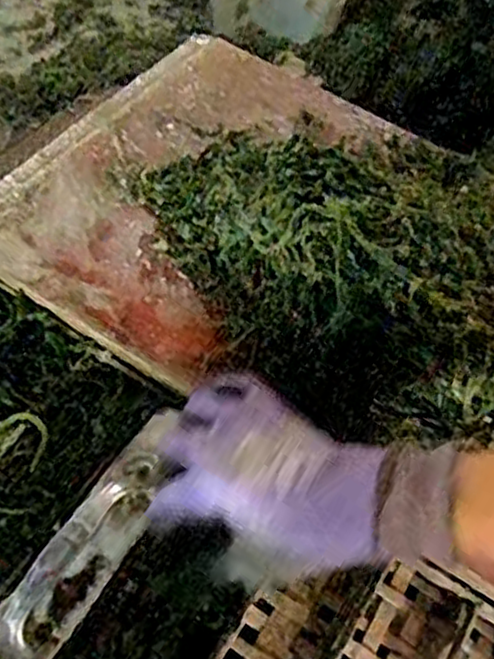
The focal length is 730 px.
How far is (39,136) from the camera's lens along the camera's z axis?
27.70 inches

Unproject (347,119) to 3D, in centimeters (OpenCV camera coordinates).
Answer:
(9.1, -19.1, 64.5)

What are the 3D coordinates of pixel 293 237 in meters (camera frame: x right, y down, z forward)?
(0.031, -0.061, 0.480)

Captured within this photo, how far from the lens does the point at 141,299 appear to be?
0.522 m

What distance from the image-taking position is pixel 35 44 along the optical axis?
1158 millimetres

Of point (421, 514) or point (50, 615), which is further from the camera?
point (50, 615)

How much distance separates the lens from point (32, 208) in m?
0.556

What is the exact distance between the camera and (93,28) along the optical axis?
3.807ft

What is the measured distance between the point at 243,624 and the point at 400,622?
0.319 feet

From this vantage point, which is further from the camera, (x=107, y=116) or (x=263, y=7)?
(x=263, y=7)

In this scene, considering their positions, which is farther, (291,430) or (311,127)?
(311,127)

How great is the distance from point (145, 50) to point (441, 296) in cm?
68.2

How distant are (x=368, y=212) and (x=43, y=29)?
91.7 cm

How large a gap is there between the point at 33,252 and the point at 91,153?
4.31 inches

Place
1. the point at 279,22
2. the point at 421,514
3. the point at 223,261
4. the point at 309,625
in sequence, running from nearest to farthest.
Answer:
1. the point at 421,514
2. the point at 309,625
3. the point at 223,261
4. the point at 279,22

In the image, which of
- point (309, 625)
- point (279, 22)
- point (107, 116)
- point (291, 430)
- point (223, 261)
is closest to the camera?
point (291, 430)

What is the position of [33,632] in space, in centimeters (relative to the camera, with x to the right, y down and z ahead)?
(-11.5, 16.4, 41.3)

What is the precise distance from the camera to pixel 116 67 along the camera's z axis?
943 millimetres

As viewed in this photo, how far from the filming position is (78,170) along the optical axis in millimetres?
582

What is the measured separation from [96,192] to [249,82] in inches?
7.69

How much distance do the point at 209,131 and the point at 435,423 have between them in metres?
0.315

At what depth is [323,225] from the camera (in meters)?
0.467

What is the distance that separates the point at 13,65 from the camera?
1.125 m
